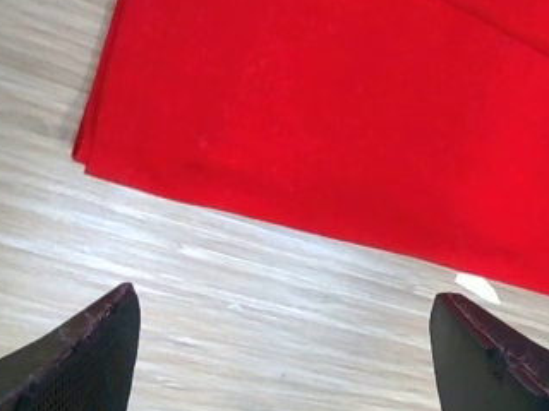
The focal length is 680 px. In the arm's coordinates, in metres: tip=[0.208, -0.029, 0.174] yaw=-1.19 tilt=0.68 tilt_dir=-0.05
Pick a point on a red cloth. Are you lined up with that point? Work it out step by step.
Red cloth: at (518, 41)
Going straight down, the gripper lands at: (173, 166)
Error right in the image ≈ 0.172 m
Error up in the image ≈ 0.054 m
Image right, in the arm's axes = (cos(yaw), sin(yaw)) = (cos(-1.19), sin(-1.19)) = (0.372, -0.928)
Image up, in the arm's axes = (-sin(yaw), cos(yaw)) = (0.928, 0.372)
Move = error right × image right + error up × image up = 0.172 × (0.372, -0.928) + 0.054 × (0.928, 0.372) = (0.114, -0.140) m
Goal = tip + move = (0.208, -0.029) + (0.114, -0.140) = (0.322, -0.169) m
Length of the move = √(0.114² + (-0.140)²) = 0.181 m
Lined up (within 0.02 m)? 0.181 ≥ 0.02, so no
